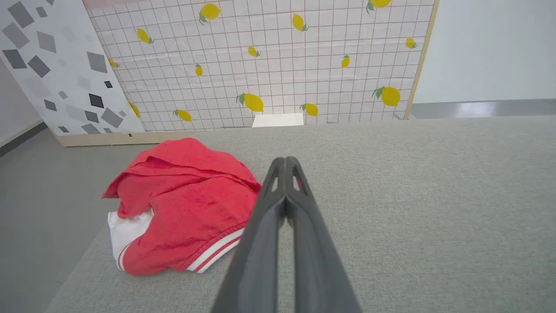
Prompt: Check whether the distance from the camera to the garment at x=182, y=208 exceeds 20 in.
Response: No.

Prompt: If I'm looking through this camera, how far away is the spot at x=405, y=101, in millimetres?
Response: 930 mm.

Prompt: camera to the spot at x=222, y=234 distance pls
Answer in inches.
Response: 8.8 in.

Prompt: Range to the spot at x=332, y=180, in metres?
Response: 0.308 m.

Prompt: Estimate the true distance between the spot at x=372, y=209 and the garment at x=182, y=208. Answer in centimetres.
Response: 22.2 cm.

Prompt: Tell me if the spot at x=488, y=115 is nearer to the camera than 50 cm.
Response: No.

